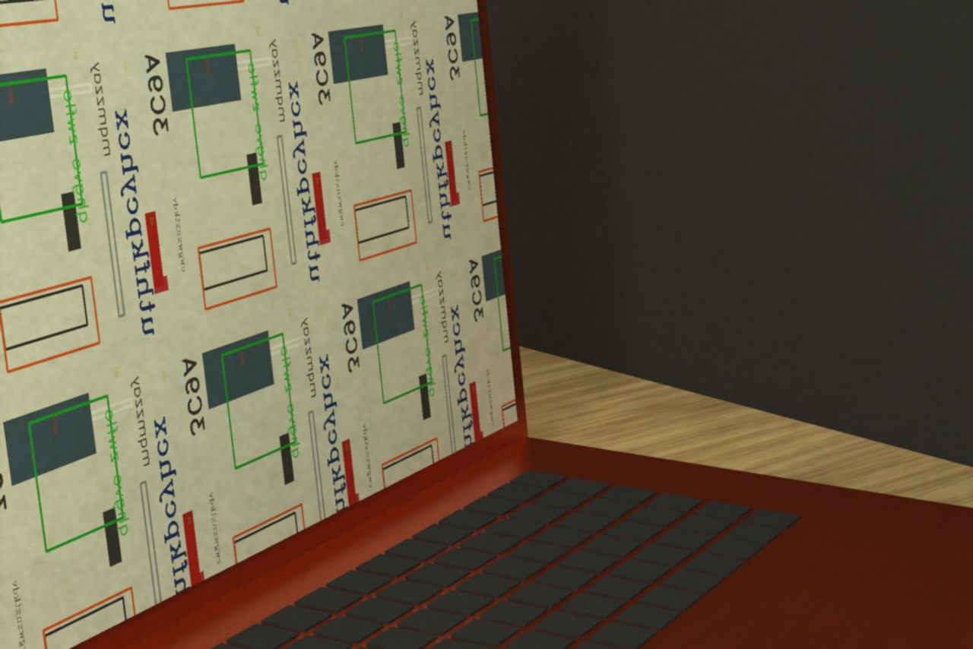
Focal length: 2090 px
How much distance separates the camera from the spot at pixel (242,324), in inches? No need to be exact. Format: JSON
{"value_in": 27}
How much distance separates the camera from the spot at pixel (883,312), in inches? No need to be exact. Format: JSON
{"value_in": 35}
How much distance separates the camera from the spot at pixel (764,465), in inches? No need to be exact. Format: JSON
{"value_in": 34}
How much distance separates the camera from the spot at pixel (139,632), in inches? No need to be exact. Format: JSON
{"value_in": 25}
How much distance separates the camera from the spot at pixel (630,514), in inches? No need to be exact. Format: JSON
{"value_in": 30}
